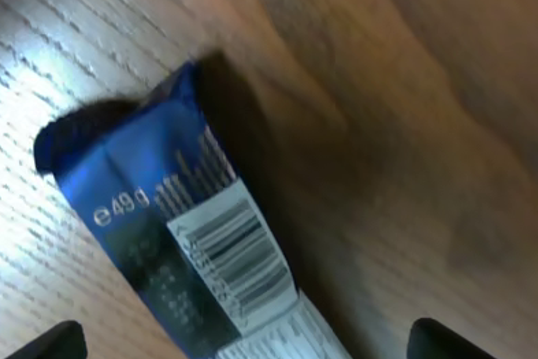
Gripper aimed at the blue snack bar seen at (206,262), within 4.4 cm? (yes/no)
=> Yes
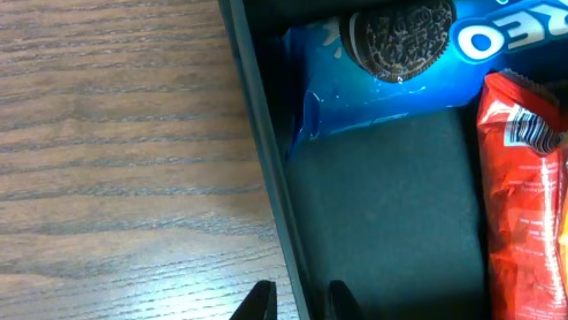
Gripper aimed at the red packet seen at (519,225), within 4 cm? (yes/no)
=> No
